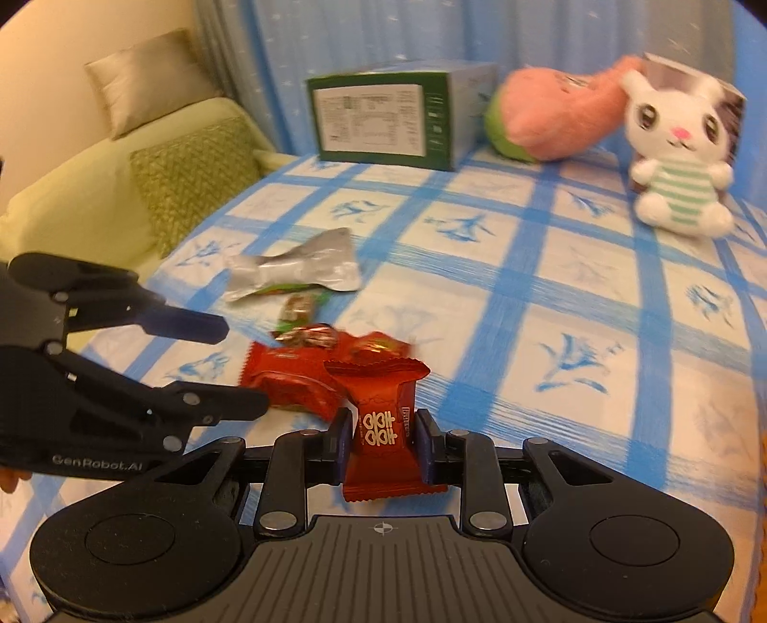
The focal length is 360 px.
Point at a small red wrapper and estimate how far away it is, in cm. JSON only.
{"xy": [382, 468], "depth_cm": 12.6}
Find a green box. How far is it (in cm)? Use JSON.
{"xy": [416, 113], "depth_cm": 36.1}
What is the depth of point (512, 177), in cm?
37.8
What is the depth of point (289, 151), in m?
1.185
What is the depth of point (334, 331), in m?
0.217
